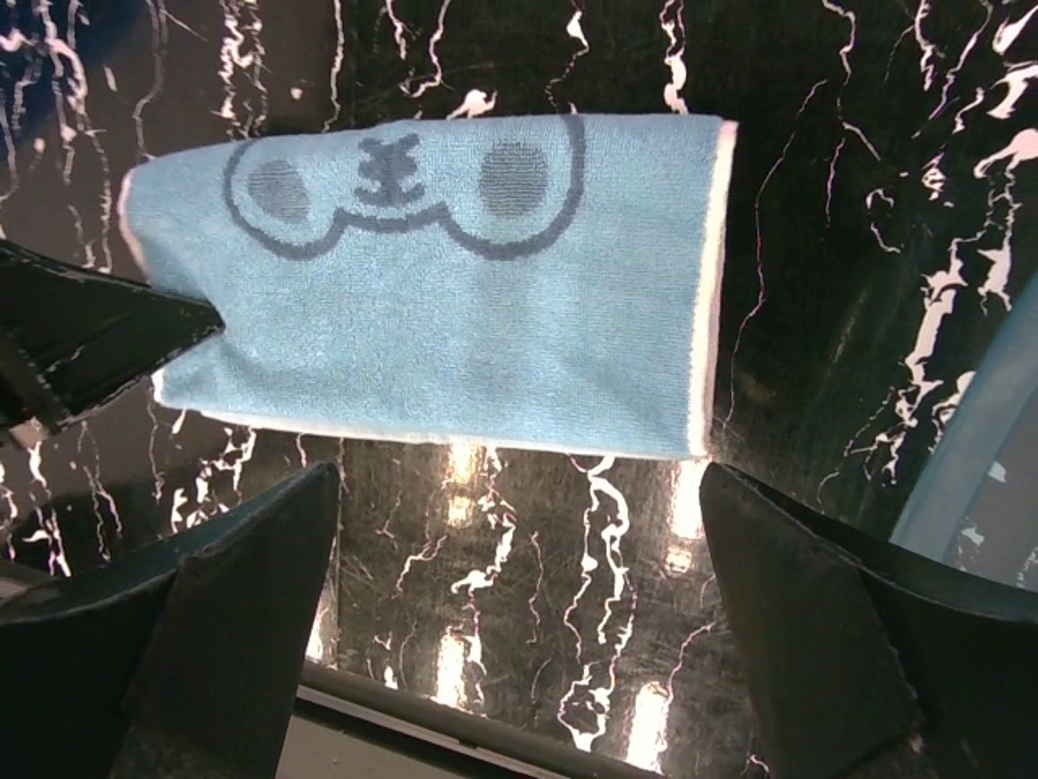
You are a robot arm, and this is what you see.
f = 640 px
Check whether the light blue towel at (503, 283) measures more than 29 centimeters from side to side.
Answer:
nope
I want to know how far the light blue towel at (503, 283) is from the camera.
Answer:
243 millimeters
